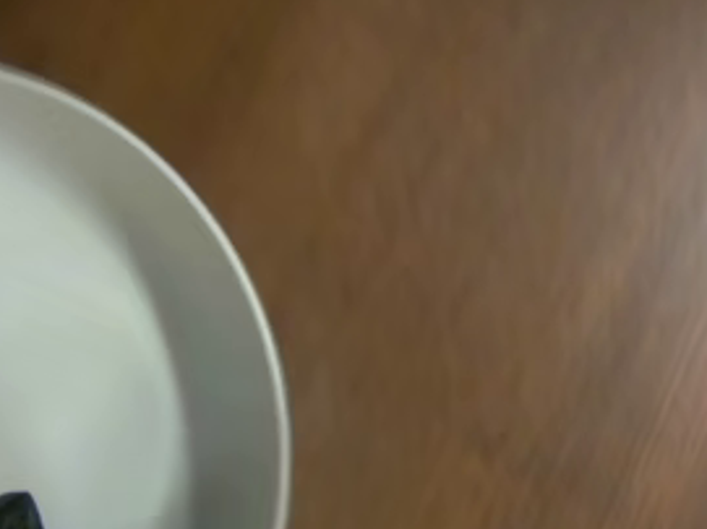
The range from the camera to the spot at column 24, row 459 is 10.4 in.
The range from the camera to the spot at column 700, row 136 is 9.8 in.
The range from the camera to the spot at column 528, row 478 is 9.8 in.
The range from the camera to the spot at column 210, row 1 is 10.5 in.
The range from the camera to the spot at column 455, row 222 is 10.1 in.
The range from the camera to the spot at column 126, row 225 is 10.4 in.
